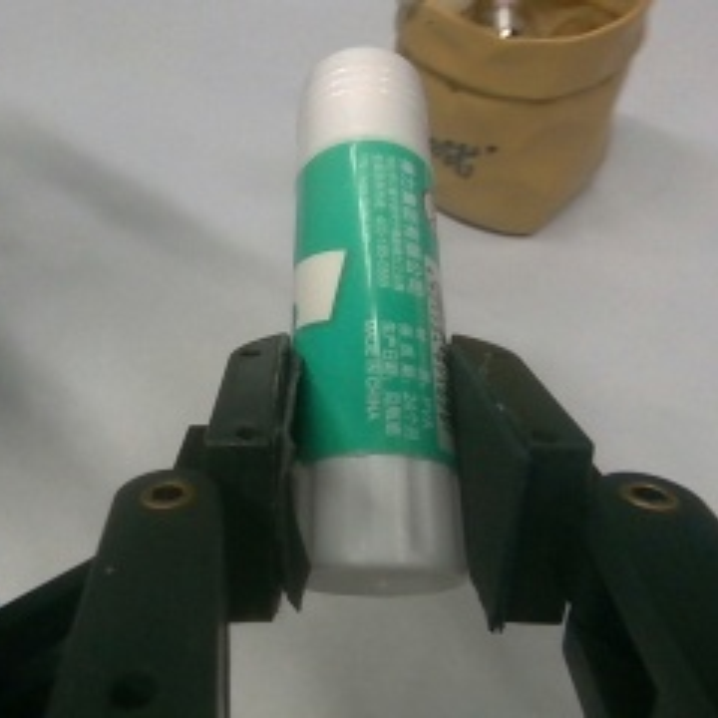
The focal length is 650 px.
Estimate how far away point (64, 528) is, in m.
0.19
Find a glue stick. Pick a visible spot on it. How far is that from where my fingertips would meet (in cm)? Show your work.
Where the fingertips would meet: pixel (355, 396), depth ≈ 11.2 cm
Glue stick: pixel (378, 492), depth ≈ 7.4 cm
Ahead = object depth − fingertip depth = 7.4 − 11.2 = -3.8 cm
Right of the fingertips ≈ 0.0 cm
Down from the fingertips ≈ 0.9 cm
Total distance = √(ahead² + right² + down²) = √((-3.8)² + 0.0² + 0.9²) = 3.9 cm
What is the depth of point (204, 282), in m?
0.25
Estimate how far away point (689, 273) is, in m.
0.22
